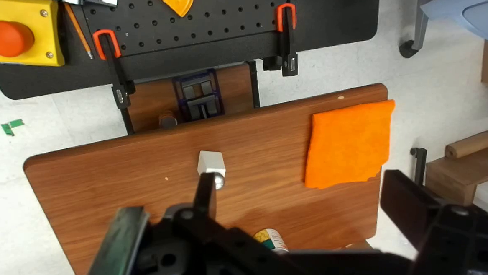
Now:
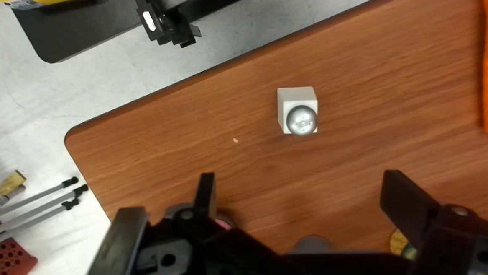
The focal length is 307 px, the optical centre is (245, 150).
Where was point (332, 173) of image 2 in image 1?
[224, 202]
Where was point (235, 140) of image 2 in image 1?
[166, 178]
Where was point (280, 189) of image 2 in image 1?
hidden
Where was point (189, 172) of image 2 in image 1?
[128, 197]
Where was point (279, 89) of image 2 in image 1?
[201, 151]
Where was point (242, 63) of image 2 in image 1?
[180, 133]
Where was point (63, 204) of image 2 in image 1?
out of view
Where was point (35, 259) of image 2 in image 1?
out of view
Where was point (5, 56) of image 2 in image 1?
out of view
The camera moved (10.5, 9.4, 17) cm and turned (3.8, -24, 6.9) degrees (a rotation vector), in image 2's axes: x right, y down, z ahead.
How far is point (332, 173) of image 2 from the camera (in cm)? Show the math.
Match in image 1: (224, 202)
Lens distortion: small
With the camera's turn undone = (224, 202) rotated by (-3.8, 24, -6.9) degrees = (366, 222)
Parallax in y = 222 - 173 = 49 px
Pixels from centre = 222 - 150 = 72 px
Depth = (focal length · move down - pixels from centre · move ahead) / parallax = (307 · 9.4 - 72 · 17) / 49 = (2885.8 - 1224) / 49 = 1661.8 / 49 = 33.9 cm
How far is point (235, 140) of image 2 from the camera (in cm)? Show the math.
Match in image 1: (166, 178)
Lens distortion: small
With the camera's turn undone = (166, 178) rotated by (-3.8, 24, -6.9) degrees = (302, 200)
Parallax in x = 302 - 235 = 67 px
Pixels from centre = 302 - 245 = 57 px
Depth = (focal length · move right - pixels from centre · move ahead) / parallax = (307 · 10.5 - 57 · 17) / 67 = (3223.5 - 969) / 67 = 2254.5 / 67 = 33.6 cm
